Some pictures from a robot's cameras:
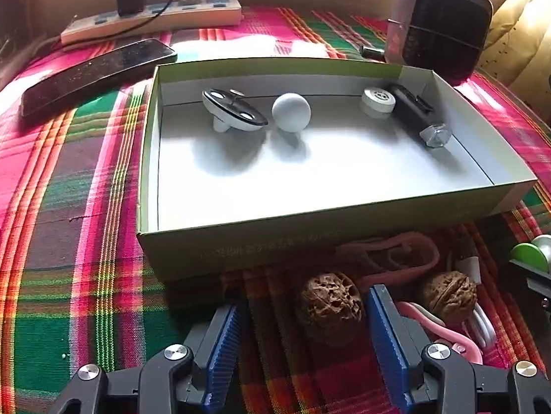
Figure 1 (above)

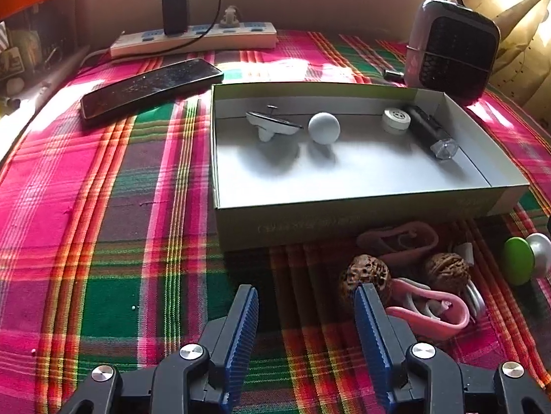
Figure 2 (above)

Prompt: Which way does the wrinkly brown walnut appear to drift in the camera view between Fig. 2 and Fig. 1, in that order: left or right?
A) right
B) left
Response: B

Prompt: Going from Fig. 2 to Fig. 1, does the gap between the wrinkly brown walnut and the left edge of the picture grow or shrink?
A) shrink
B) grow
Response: A

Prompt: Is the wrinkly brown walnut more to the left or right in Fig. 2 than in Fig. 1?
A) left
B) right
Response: B

